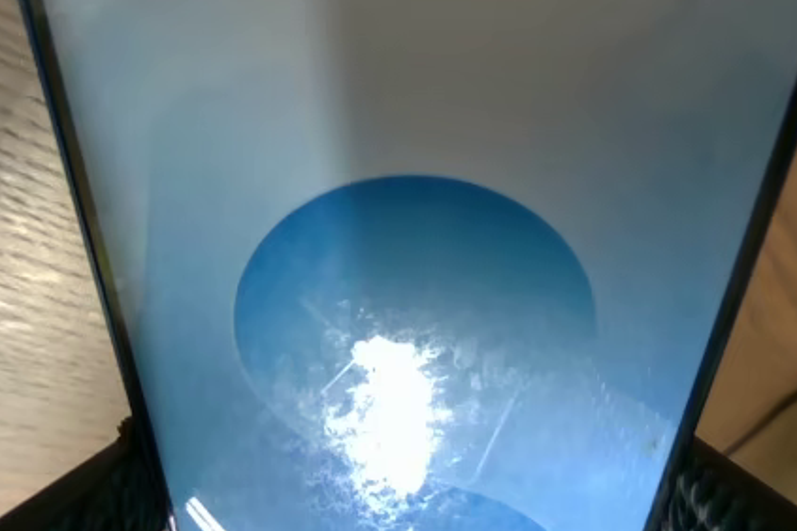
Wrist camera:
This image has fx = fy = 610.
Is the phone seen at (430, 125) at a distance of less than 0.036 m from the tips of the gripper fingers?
no
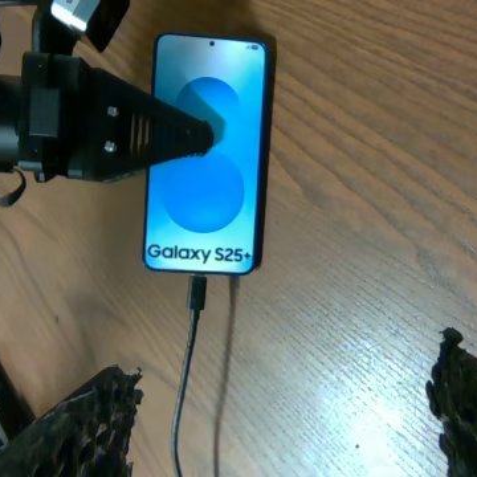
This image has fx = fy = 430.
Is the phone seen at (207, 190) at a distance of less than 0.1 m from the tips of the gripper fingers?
no
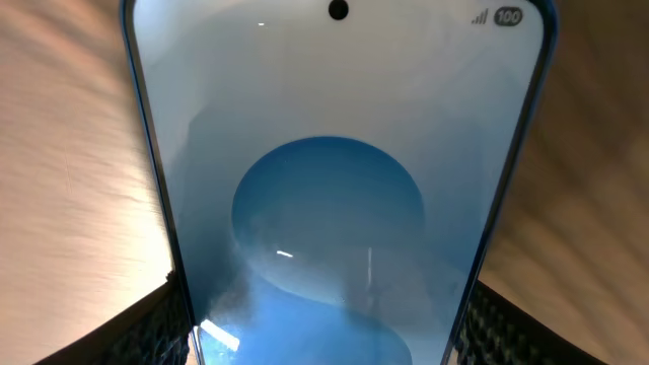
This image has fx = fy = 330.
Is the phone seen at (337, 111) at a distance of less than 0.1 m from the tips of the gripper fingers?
yes
